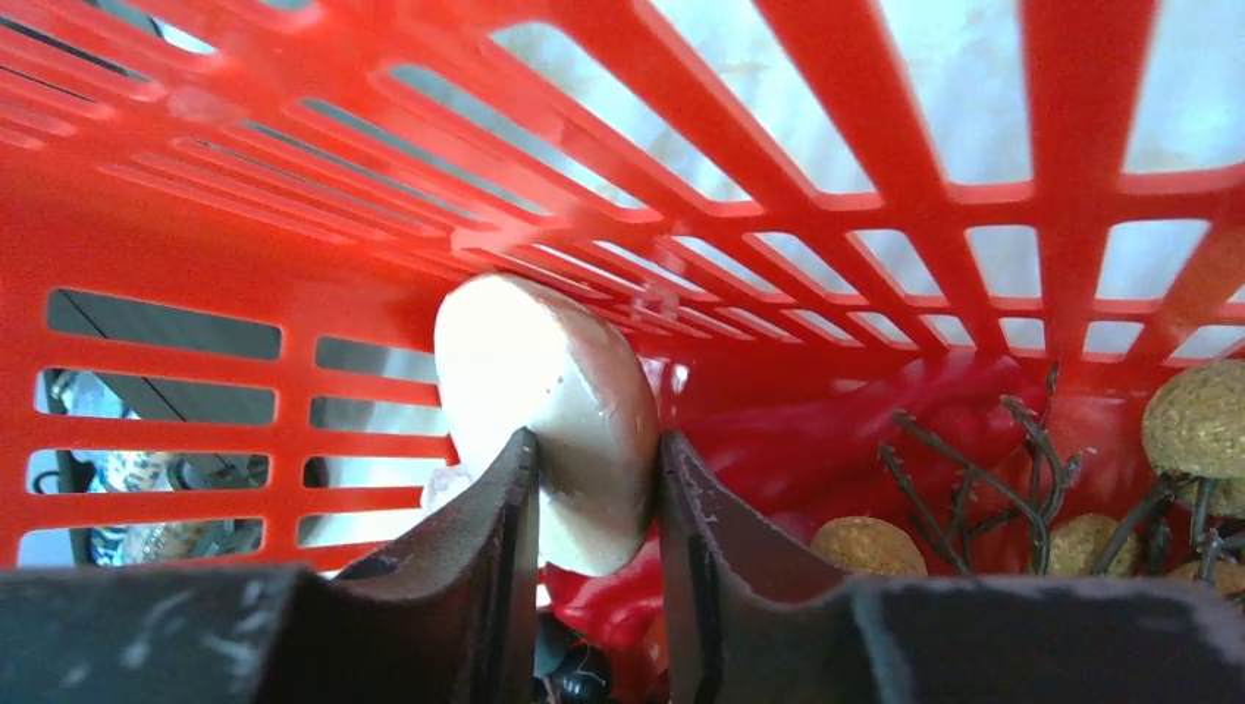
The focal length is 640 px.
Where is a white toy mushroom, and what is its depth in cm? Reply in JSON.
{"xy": [538, 365], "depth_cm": 13.0}
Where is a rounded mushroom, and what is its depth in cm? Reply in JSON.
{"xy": [862, 543], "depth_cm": 12.6}
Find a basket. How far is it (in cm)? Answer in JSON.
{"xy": [282, 162], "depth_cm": 9.8}
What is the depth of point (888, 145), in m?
0.070
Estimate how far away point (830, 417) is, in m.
0.150
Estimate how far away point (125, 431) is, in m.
0.125
